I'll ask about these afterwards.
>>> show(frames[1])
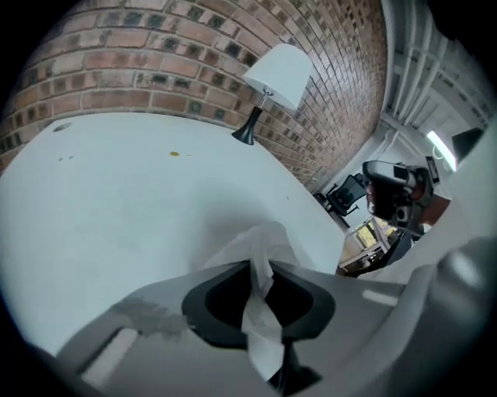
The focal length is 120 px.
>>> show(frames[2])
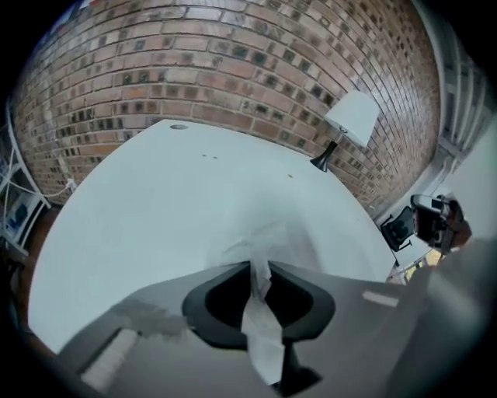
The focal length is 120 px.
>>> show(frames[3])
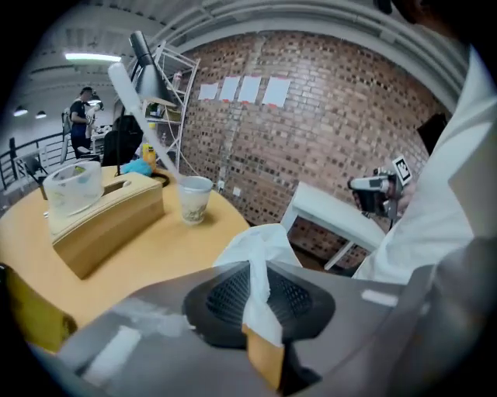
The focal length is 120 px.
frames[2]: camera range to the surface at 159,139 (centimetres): 22.5
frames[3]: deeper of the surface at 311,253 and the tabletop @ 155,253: surface at 311,253
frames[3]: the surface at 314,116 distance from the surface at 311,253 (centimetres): 145.8
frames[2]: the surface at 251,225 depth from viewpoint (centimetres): 15.5
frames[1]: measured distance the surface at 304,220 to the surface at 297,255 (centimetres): 10.0
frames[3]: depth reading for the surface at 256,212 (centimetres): 139.5
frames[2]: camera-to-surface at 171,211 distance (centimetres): 12.8
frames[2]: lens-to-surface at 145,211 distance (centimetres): 11.4
